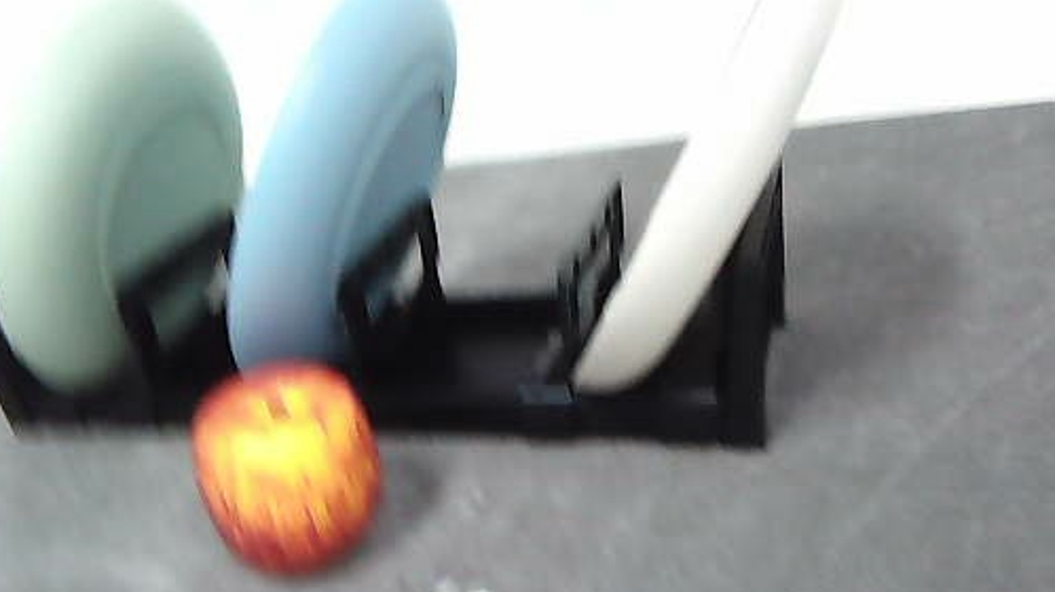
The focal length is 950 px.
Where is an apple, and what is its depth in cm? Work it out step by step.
Position in the image: (288, 468)
Endpoints: (256, 371), (322, 569)
Span in pixels = sqrt((322 - 256)**2 + (569 - 371)**2) = 209 px
True span ~ 8.1 cm
Depth = focal length * true span / span in pixels = 950 * 8.1 / 209 = 36.8 cm
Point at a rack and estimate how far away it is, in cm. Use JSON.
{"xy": [489, 362], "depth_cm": 48.0}
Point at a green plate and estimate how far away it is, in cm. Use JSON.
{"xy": [110, 182], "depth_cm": 42.2}
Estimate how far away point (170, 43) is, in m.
0.433
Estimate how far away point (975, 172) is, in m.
0.569
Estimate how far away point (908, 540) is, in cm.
31.9
